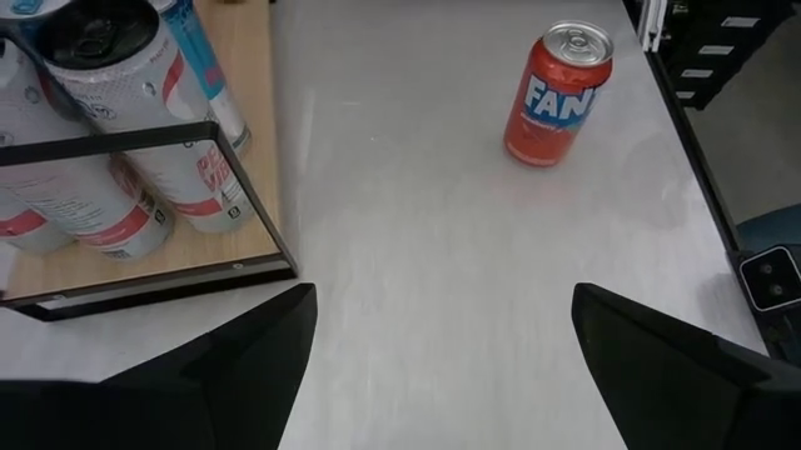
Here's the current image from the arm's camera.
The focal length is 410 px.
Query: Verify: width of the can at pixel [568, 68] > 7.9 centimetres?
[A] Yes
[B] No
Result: [B] No
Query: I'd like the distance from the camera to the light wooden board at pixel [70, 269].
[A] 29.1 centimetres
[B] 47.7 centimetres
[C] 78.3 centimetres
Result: [A] 29.1 centimetres
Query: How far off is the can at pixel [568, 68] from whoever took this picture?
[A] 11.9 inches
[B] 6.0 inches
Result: [A] 11.9 inches
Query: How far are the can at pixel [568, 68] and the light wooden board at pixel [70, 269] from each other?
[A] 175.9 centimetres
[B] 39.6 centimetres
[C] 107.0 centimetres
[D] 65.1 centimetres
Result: [B] 39.6 centimetres
